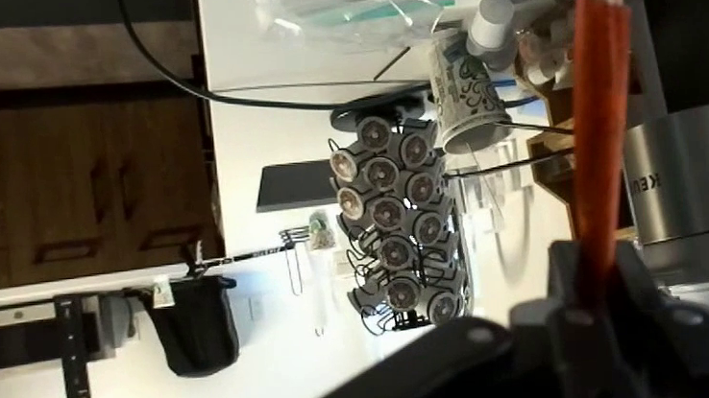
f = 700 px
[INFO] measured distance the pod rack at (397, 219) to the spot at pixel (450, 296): 134 millimetres.
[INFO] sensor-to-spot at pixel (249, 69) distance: 853 millimetres.
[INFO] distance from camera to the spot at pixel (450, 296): 988 millimetres.
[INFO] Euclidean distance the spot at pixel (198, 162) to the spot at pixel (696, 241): 2972 millimetres.
